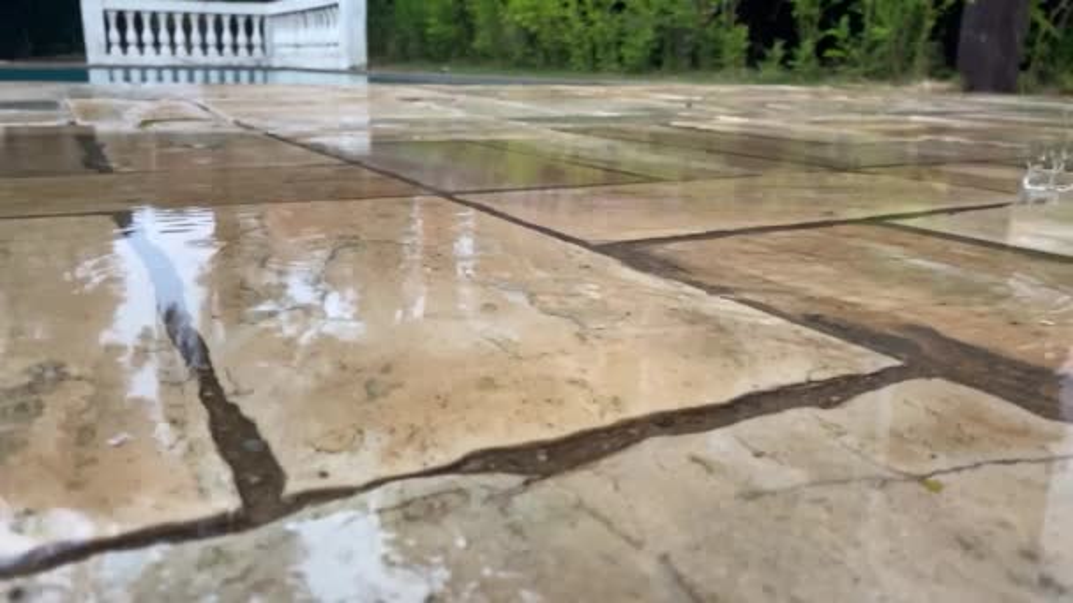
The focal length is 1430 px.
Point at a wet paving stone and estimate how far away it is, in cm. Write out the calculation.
Pixel: (457, 337)
Edge pixels: (198, 321), (892, 364)
Size in pixels = sqrt((892 - 198)^2 + (364 - 321)^2) = 695 px
Physical size ≈ 45.0 cm
Distance = focal length * physical size / size in pixels = 1430 * 45.0 / 695 = 92.6 cm
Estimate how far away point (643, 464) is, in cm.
75.8
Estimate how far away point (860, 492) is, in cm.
73.6
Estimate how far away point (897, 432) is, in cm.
79.9
